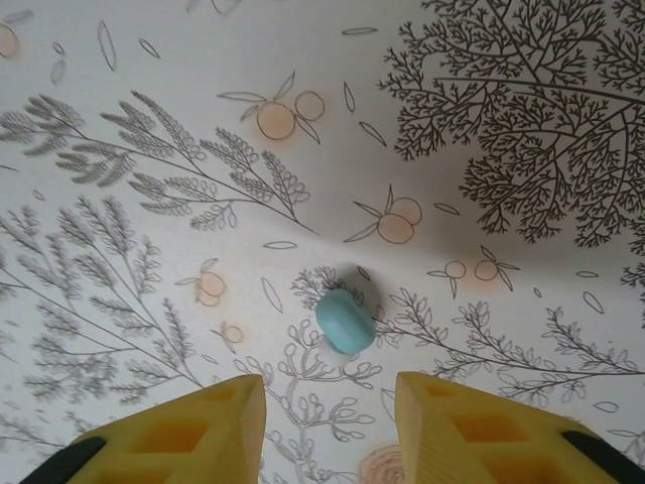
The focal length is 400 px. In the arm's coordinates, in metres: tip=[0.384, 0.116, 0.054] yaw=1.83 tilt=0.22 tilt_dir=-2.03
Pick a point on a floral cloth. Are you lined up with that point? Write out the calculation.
Floral cloth: pixel (152, 101)
Where the gripper would land: (344, 331)
Gap right in the image ≈ -0.060 m
Gap up in the image ≈ 0.069 m
Image right, in the arm's axes = (cos(yaw), sin(yaw)) = (cos(1.83), sin(1.83)) = (-0.256, 0.967)
Image up, in the arm's axes = (-sin(yaw), cos(yaw)) = (-0.967, -0.256)
Move = gap right × image right + gap up × image up = -0.060 × (-0.256, 0.967) + 0.069 × (-0.967, -0.256) = (-0.051, -0.076) m
Target = tip + move = (0.384, 0.116) + (-0.051, -0.076) = (0.333, 0.040) m
Distance to move = √((-0.051)² + (-0.076)²) = 0.092 m
Lined up (within 0.02 m)? 0.092 ≥ 0.02, so no
